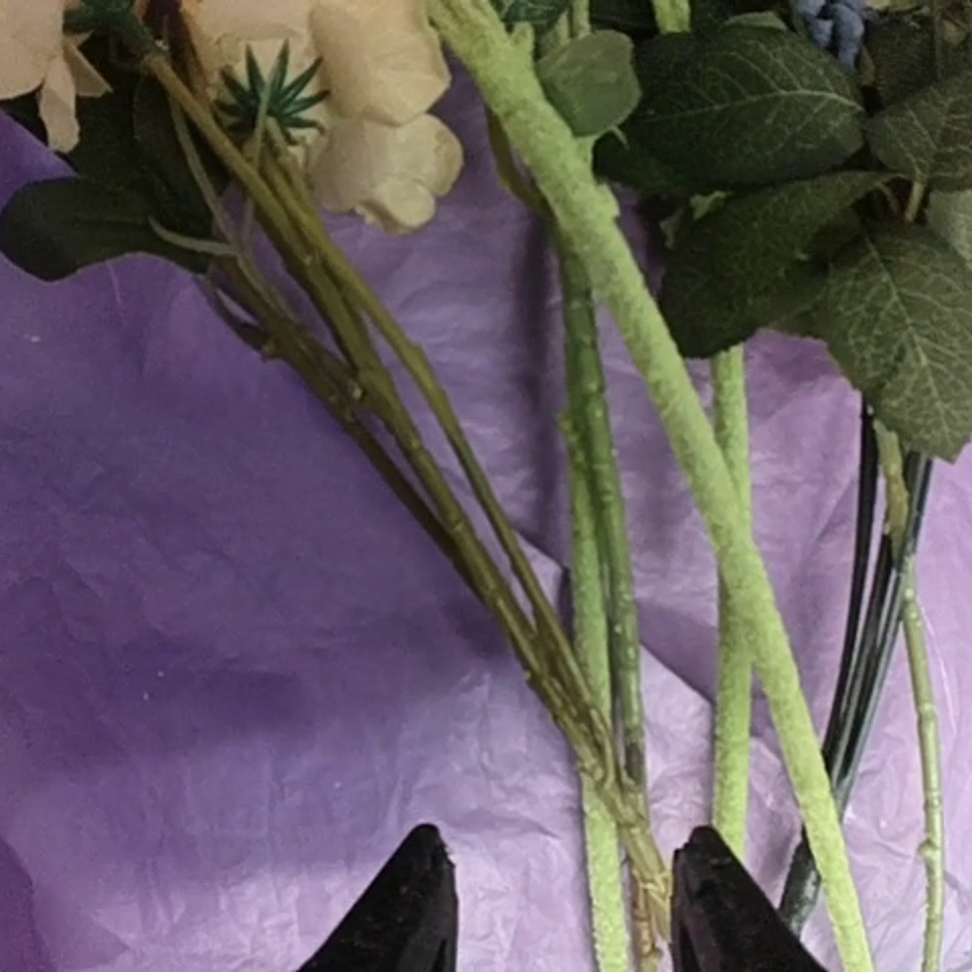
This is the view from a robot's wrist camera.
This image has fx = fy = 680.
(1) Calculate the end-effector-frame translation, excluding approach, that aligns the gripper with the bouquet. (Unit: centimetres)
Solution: Right: 5.4 cm, up: 9.8 cm
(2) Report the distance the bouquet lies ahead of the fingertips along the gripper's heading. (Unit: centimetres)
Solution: ~6.4 cm
